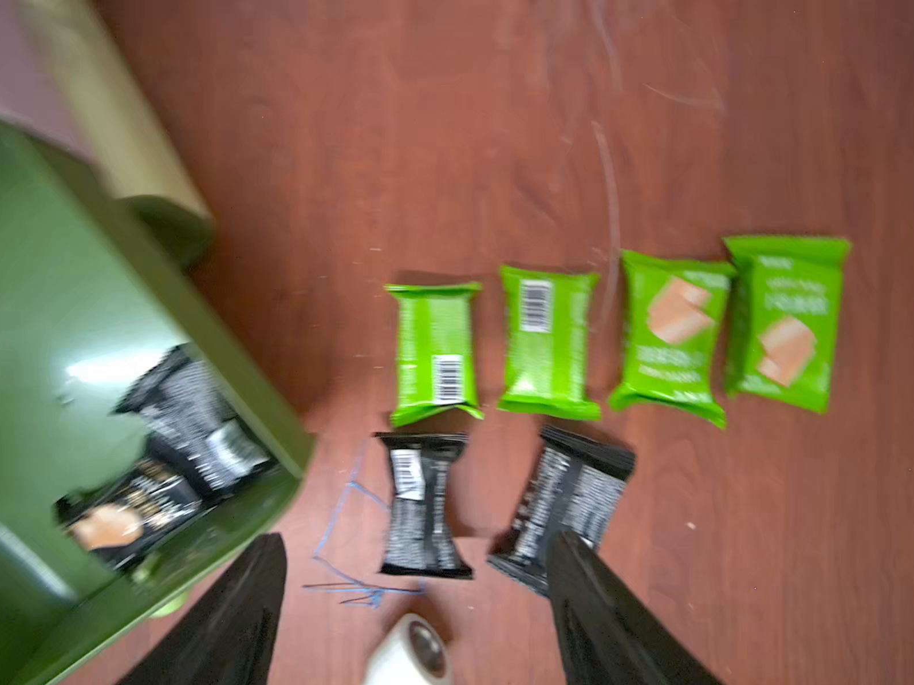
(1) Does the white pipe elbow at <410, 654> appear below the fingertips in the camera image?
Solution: yes
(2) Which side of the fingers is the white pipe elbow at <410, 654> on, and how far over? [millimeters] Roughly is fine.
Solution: left 5 mm
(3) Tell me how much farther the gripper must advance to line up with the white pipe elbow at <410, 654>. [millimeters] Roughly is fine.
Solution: 46 mm
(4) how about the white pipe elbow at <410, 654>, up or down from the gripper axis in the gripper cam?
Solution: down
